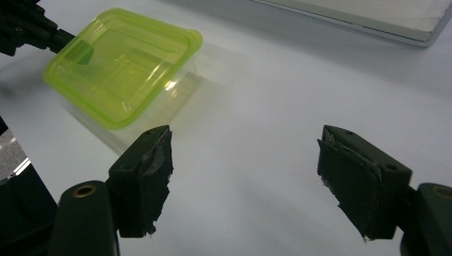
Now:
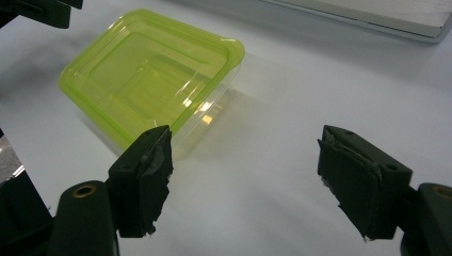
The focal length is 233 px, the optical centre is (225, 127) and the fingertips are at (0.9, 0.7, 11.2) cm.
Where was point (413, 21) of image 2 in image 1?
[404, 26]
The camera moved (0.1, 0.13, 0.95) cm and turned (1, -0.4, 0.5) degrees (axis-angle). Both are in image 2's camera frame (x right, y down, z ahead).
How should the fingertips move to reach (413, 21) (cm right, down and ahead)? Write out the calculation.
Same point in image 1: (404, 26)
Lens distortion: small
Without the rotation = (404, 26) rotated by (-1, 0.4, -0.5) degrees = (404, 29)
Disparity in x = 404 - 413 = -9 px, too small to triangulate
Depth ≈ 18.5 cm
Right of the camera ≈ 15.1 cm
Down from the camera ≈ -8.5 cm
From the fingertips = (right, down, depth) - fingertips = (15.1, -8.5, 18.5) - (0.9, 0.7, 11.2) = (14.2, -9.2, 7.3) cm
Would the fingertips close on that exact spot? no
